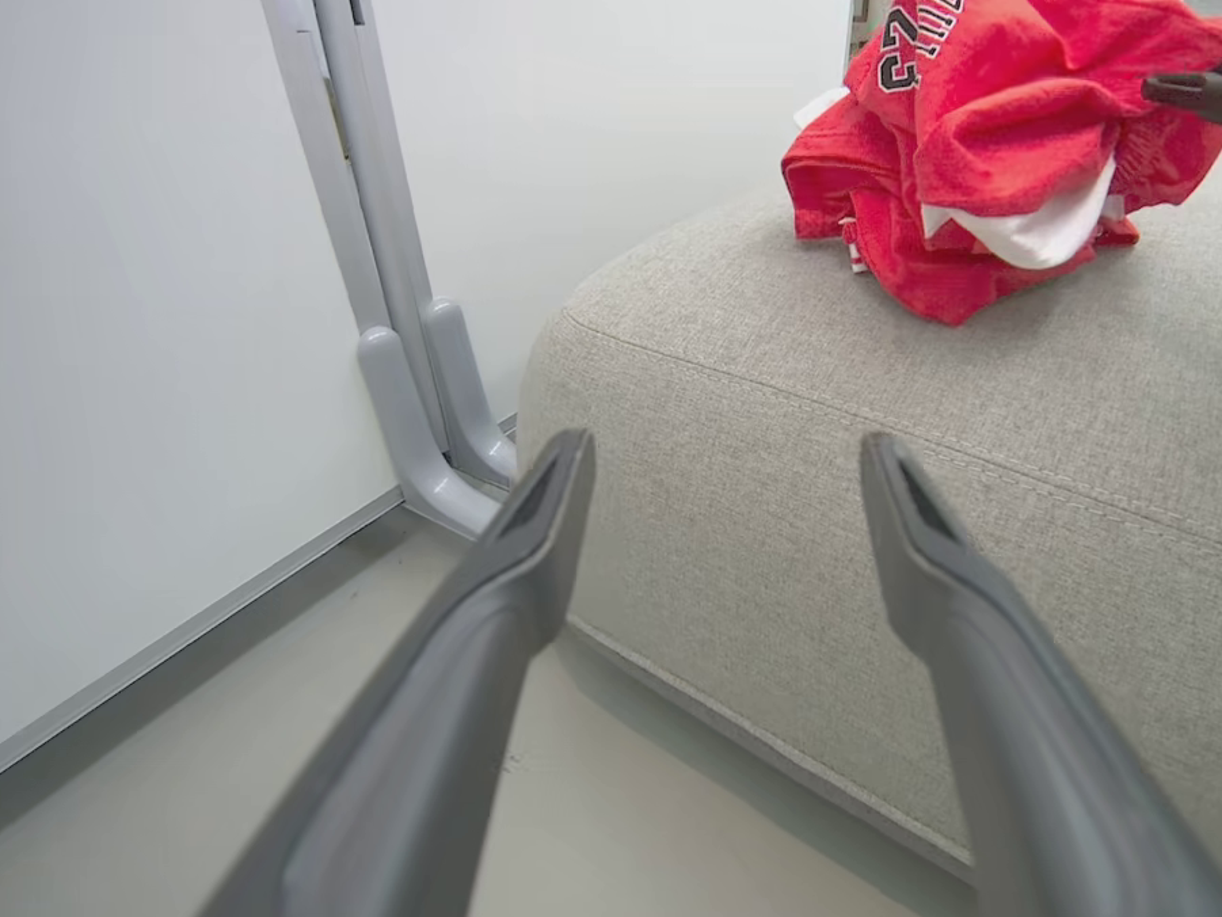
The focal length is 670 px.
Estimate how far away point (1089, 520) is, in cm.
25.4
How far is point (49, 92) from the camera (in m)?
0.34
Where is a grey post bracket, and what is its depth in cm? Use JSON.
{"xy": [381, 220], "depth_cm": 54.6}
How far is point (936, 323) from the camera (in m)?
0.32
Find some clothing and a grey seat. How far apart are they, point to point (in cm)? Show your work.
Clothing: pixel (993, 98), depth ≈ 25.4 cm
Grey seat: pixel (1129, 396), depth ≈ 27.7 cm
Gap in the image plane ≈ 13.3 cm
Depth gap = 27.7 - 25.4 = 2.3 cm
Total distance = sqrt(gap in the image plane^2 + depth gap^2) = sqrt(13.3^2 + 2.3^2) = 13.5 cm
